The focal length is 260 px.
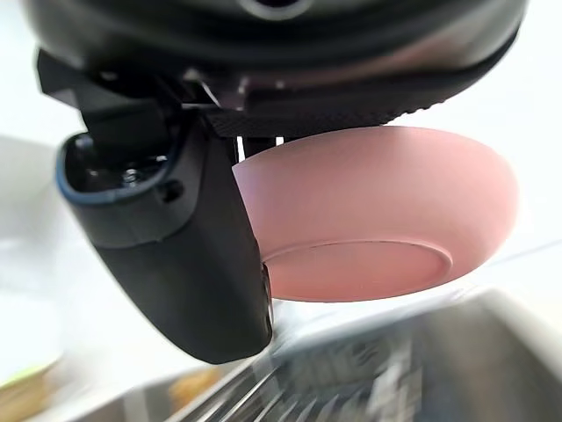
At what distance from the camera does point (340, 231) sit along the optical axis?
0.292 ft

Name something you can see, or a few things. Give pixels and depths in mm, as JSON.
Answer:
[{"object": "bowl", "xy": [378, 220], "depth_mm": 88}]

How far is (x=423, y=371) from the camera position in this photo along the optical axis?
0.309 meters

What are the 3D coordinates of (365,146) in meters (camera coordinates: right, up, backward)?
(0.026, 0.021, -0.084)

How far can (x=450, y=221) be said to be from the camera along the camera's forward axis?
95mm

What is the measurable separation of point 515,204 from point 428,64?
9.4cm

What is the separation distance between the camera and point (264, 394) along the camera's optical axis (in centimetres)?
38.8

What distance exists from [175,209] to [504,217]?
0.395ft

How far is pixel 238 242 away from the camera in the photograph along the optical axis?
0.065 meters

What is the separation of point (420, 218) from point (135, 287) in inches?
3.45

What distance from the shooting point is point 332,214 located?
8.8 centimetres

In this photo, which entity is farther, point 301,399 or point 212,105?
point 301,399

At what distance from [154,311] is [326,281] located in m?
0.115

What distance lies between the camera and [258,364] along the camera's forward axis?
42.3 cm

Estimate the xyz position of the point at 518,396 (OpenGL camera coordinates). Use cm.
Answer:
(20.7, -16.2, -22.5)

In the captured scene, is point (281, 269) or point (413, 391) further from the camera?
point (413, 391)

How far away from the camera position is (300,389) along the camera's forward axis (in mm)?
365

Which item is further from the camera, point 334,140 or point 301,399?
point 301,399
